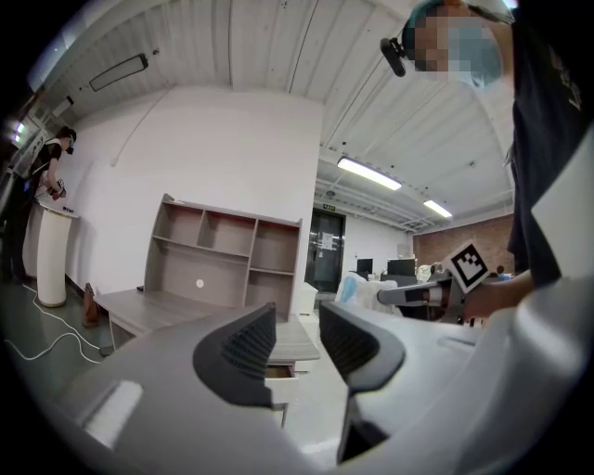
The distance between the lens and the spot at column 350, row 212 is 4.049 meters.
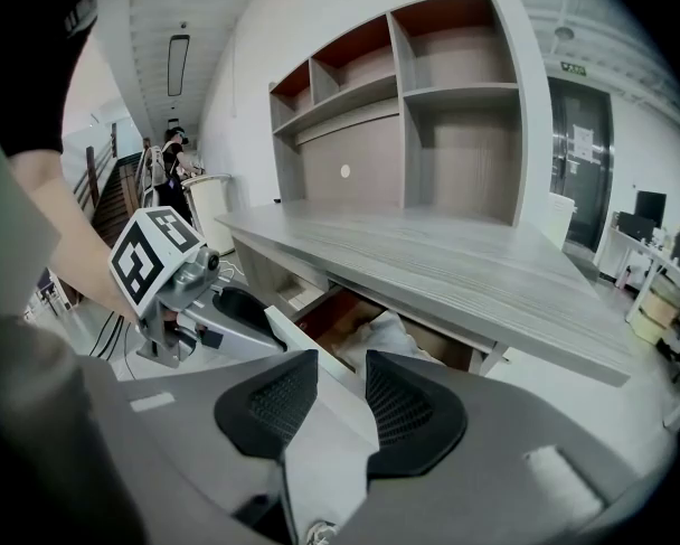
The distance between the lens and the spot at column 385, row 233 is 0.205 meters.
